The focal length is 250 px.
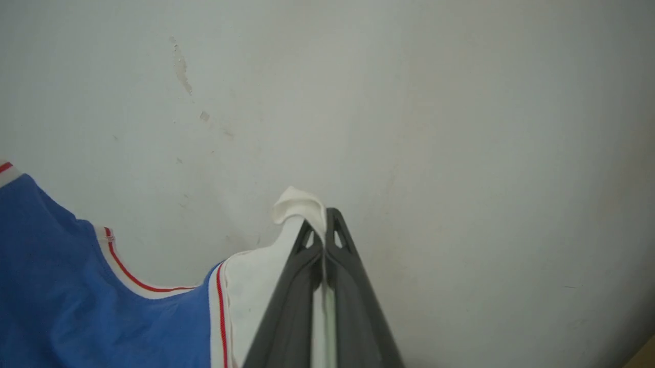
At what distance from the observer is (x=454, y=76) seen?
354 millimetres

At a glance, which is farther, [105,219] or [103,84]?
[105,219]

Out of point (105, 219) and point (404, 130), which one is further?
point (105, 219)

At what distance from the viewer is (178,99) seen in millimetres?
416

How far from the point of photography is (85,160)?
489 mm

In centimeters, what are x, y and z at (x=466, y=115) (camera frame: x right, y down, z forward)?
(20.4, -12.6, 37.3)

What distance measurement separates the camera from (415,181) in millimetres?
422

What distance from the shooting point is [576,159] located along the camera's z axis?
370mm

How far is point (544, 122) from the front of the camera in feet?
1.18

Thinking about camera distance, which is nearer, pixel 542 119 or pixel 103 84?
pixel 542 119

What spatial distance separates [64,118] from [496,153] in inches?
30.13

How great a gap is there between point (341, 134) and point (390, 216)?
0.551ft

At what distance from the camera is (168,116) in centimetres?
43.0

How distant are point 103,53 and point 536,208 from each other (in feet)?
2.44

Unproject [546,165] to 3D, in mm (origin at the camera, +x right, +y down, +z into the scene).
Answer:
(331, -53, 376)

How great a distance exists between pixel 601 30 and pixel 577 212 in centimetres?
25.5

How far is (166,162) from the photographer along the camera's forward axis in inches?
18.36
